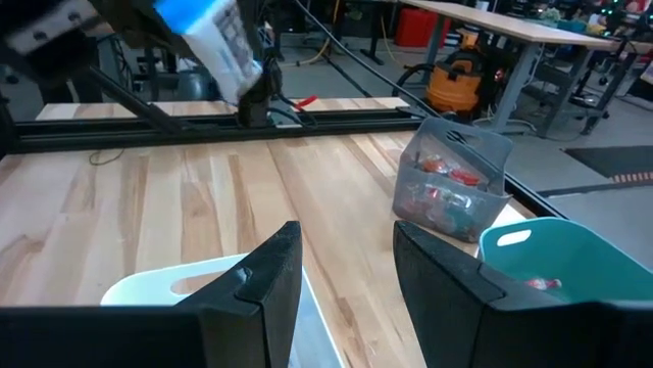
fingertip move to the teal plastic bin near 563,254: right 0.249m, down 0.144m, forward 0.210m
